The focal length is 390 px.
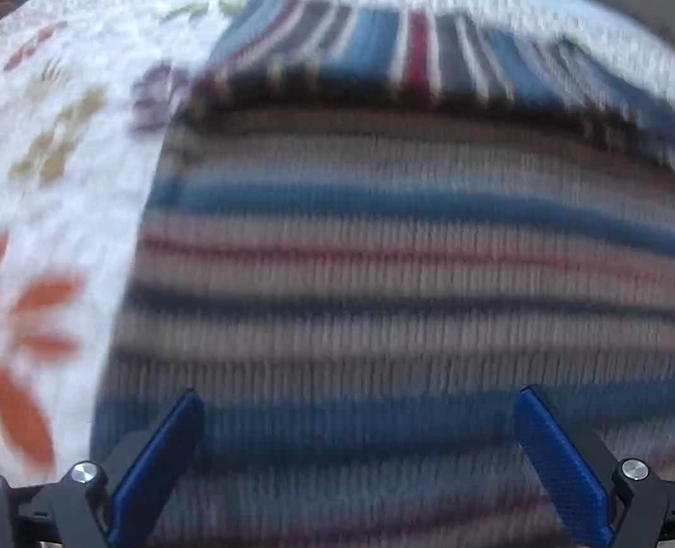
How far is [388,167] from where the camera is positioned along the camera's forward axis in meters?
0.184

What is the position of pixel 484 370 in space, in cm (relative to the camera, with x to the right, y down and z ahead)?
(5.6, 3.7, 13.8)

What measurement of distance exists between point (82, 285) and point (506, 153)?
229mm

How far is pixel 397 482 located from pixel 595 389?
9.5 centimetres

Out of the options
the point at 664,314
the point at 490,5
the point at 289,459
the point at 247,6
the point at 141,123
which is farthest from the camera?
the point at 490,5

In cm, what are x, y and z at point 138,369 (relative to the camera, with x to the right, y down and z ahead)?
(-7.1, 3.4, 12.2)

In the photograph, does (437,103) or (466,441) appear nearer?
(466,441)

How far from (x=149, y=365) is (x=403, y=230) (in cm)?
11.6

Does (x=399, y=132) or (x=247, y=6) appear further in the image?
(x=247, y=6)

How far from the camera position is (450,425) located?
0.421 ft

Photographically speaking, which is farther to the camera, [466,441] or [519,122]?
[519,122]

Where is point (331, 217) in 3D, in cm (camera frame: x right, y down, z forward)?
(-0.3, -2.4, 16.6)

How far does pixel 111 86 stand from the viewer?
22.2 centimetres

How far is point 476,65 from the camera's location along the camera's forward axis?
22.1cm

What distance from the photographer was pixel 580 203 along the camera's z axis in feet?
0.607

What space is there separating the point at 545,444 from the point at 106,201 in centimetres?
21.2

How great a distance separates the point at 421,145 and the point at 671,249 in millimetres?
174

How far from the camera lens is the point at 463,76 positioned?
209 mm

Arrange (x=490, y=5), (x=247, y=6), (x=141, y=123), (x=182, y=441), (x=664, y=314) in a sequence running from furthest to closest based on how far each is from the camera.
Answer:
(x=490, y=5)
(x=247, y=6)
(x=141, y=123)
(x=664, y=314)
(x=182, y=441)

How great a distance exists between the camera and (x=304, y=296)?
147mm

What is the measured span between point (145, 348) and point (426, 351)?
0.341 ft

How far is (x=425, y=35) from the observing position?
0.805 ft

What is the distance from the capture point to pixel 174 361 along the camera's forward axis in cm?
12.7
